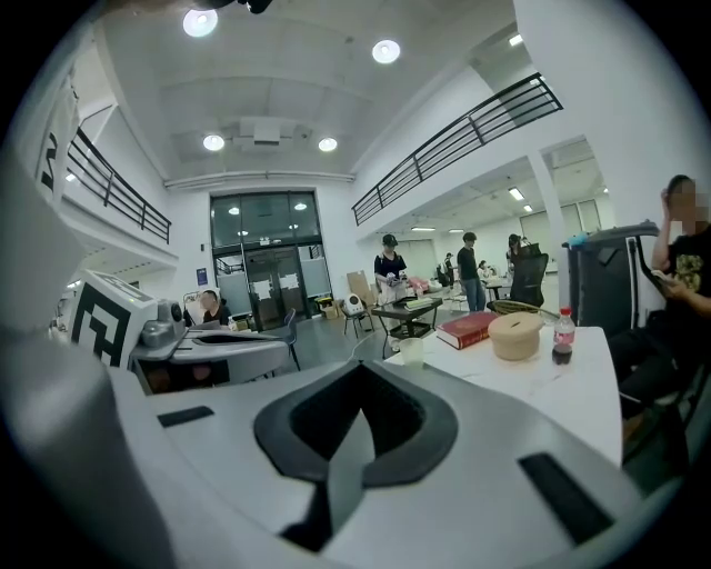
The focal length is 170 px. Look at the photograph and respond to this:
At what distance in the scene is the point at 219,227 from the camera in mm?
4215

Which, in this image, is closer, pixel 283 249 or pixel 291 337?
pixel 291 337

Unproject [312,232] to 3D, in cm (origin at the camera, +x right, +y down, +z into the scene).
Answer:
(-168.5, -167.8, 566.4)

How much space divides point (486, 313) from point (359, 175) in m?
6.267

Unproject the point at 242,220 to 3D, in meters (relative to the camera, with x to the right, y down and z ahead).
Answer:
(-3.792, -1.924, 4.573)

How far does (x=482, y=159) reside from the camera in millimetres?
2006

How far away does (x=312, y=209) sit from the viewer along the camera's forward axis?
571.0 cm

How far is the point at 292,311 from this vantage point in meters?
2.175

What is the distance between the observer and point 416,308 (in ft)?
5.193

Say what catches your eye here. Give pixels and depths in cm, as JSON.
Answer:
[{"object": "cup", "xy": [411, 352], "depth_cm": 48.0}]

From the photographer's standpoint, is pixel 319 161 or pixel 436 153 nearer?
pixel 436 153

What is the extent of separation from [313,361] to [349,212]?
5.279m

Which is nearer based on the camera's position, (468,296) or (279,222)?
(468,296)

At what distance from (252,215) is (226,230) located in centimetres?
99.2

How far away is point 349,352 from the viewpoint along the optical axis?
240.1 centimetres

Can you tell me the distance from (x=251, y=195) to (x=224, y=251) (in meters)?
2.112

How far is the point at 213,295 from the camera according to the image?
6.089ft

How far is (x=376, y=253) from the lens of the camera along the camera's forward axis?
642.7cm
